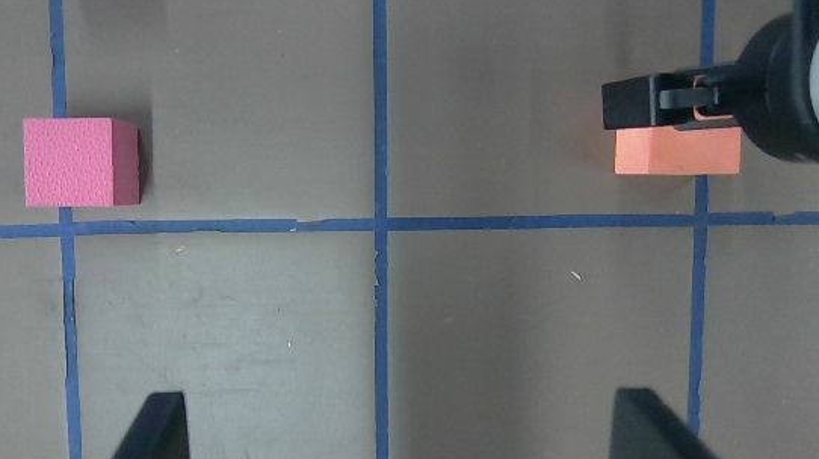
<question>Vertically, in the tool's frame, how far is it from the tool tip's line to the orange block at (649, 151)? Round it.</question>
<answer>Up by 3 cm.</answer>
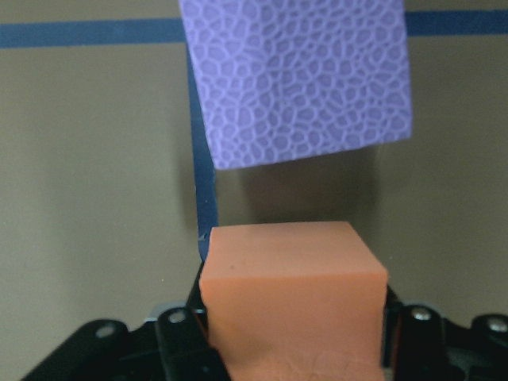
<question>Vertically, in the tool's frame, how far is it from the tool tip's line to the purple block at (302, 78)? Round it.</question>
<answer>Up by 8 cm.</answer>
